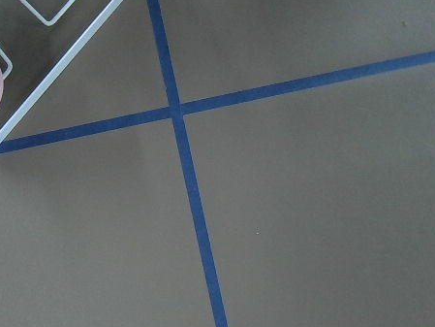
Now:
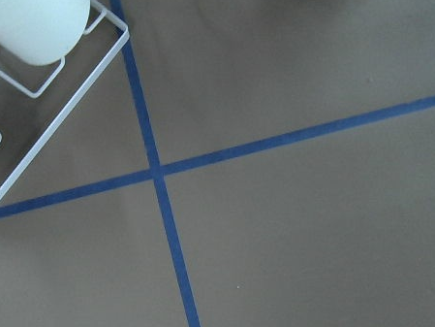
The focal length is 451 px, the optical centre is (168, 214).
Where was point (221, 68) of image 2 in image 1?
[249, 2]
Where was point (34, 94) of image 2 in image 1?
[48, 22]
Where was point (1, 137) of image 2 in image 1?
[12, 66]
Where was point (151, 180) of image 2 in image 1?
[170, 119]
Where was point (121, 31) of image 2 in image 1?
out of view
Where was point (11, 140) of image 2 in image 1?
[22, 72]
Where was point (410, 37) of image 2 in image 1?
out of view
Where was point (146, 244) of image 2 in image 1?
[162, 186]
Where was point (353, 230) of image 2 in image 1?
[379, 180]
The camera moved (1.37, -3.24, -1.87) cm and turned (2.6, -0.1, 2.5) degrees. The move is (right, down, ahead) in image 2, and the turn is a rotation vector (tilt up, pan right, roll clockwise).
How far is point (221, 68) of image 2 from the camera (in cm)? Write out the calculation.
Same point in image 1: (249, 2)
Lens distortion: small
With the camera's turn undone = (249, 2) rotated by (-2.6, 0.1, -2.5) degrees = (239, 23)
Disparity in y = 23 - 68 = -45 px
Pixels from centre = 23 - 214 = -191 px
Depth = (focal length × move down - pixels from centre × move ahead) / disparity = (451 × (-3.24) - (-191) × (-1.87)) / (-45) = (-1461.24 - 357.17) / (-45) = -1818.41 / (-45) = 40.4 cm
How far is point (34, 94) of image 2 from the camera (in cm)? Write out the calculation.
Same point in image 1: (48, 22)
Lens distortion: small
With the camera's turn undone = (48, 22) rotated by (-2.6, 0.1, -2.5) degrees = (43, 51)
Disparity in y = 51 - 94 = -43 px
Pixels from centre = 51 - 214 = -163 px
Depth = (focal length × move down - pixels from centre × move ahead) / disparity = (451 × (-3.24) - (-163) × (-1.87)) / (-43) = (-1461.24 - 304.81) / (-43) = -1766.05 / (-43) = 41.1 cm
